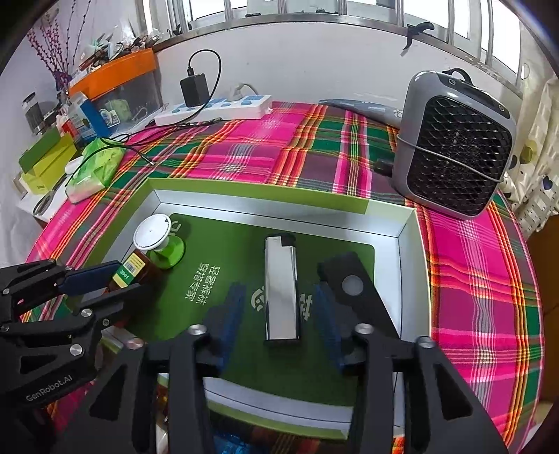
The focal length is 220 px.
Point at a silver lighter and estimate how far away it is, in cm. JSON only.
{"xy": [282, 293], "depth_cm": 12.9}
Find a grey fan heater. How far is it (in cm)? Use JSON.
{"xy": [435, 172], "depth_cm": 14.3}
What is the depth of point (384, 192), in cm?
19.3
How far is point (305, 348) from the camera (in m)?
0.12
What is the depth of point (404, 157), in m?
0.16
